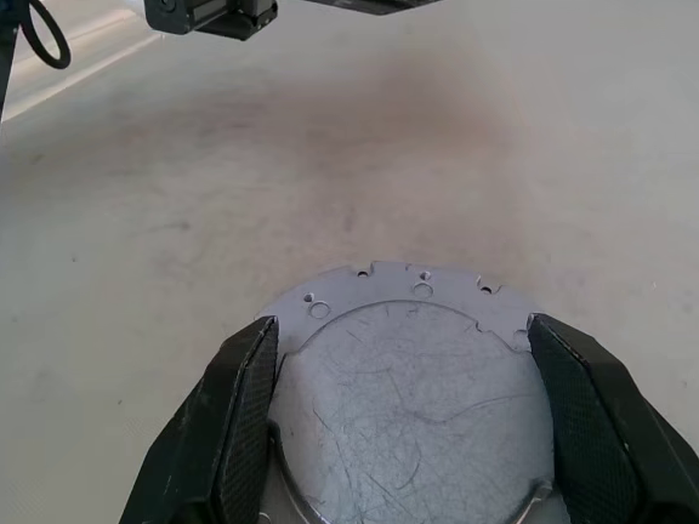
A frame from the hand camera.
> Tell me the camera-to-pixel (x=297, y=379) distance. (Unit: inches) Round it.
4in
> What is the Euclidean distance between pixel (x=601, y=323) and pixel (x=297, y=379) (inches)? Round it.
4in
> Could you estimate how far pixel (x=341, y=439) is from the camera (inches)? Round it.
4in
